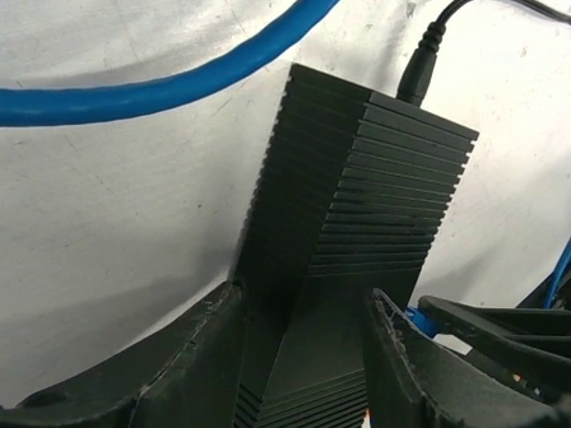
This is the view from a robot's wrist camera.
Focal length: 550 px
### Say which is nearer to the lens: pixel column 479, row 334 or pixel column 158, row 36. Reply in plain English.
That would be pixel column 158, row 36.

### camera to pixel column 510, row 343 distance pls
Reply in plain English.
The depth is 20.5 centimeters.

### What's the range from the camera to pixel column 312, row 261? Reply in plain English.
Roughly 14.4 centimeters.

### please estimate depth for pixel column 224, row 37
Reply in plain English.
Somewhere near 13.1 centimeters.

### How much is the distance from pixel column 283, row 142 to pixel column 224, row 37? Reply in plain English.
That's roughly 3.1 centimeters.

